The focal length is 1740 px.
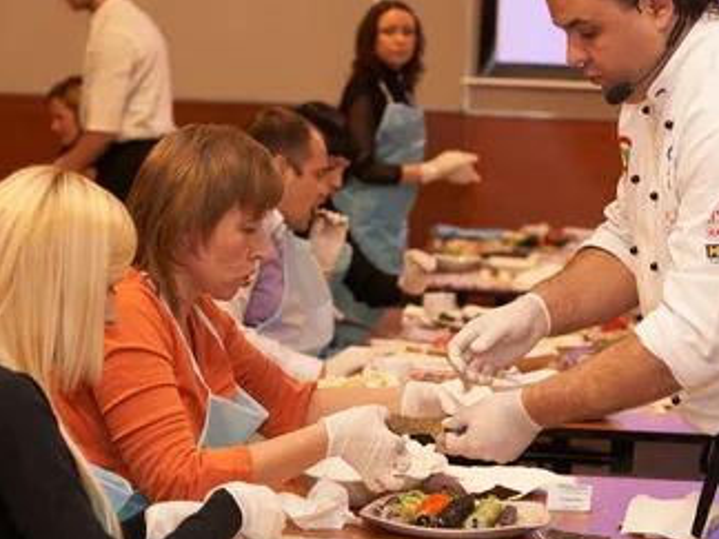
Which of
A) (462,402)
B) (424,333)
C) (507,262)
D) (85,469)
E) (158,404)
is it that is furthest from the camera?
(507,262)

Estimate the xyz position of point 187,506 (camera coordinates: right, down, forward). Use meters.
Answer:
(-0.22, 0.31, 2.27)

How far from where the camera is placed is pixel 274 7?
8357 mm

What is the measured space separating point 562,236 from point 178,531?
5.29 m

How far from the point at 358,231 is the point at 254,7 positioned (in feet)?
7.81

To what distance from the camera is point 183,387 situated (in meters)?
2.65

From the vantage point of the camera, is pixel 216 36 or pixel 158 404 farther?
pixel 216 36

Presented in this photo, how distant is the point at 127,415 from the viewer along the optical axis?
7.97 ft

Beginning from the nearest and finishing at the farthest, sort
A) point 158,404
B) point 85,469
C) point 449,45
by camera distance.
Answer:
point 85,469 < point 158,404 < point 449,45

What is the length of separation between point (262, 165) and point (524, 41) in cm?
567

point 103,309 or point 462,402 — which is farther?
point 462,402

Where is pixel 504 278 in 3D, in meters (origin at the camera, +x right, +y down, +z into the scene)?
(0.48, 0.03, 5.78)

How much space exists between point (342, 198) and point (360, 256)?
989mm

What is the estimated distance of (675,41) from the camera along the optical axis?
2.58 m

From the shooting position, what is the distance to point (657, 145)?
264 centimetres

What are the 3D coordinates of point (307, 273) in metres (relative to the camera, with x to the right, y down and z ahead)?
(-0.13, 0.01, 4.31)

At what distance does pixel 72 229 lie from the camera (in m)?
2.05

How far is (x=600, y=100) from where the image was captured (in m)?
8.22

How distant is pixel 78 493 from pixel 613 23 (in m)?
1.08

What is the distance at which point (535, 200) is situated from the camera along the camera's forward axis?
27.2 feet

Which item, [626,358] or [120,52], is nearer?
[626,358]

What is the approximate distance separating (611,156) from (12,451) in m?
6.45

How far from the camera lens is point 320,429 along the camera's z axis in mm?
2564
